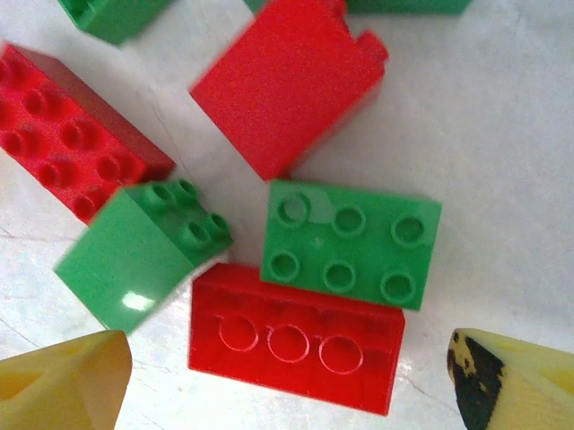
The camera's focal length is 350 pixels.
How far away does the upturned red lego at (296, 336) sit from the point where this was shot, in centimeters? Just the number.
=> 11
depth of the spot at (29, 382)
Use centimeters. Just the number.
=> 7
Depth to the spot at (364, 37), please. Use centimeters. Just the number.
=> 8
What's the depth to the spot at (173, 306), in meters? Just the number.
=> 0.14
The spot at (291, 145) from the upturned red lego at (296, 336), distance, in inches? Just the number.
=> 2
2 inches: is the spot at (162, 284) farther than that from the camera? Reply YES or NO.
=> YES
